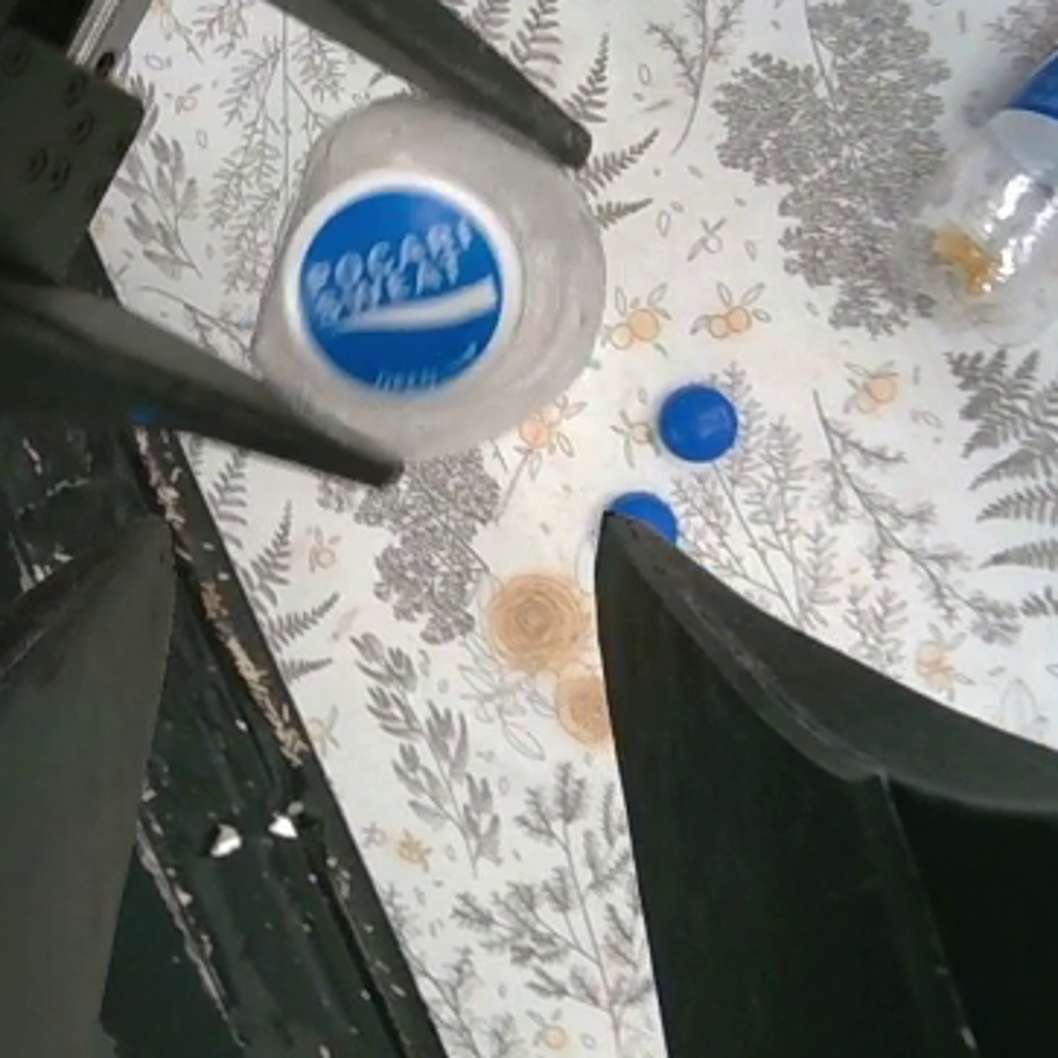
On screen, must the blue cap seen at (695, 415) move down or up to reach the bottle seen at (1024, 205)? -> up
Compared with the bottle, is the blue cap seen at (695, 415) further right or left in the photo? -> left
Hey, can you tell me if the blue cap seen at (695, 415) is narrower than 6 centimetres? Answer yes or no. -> yes
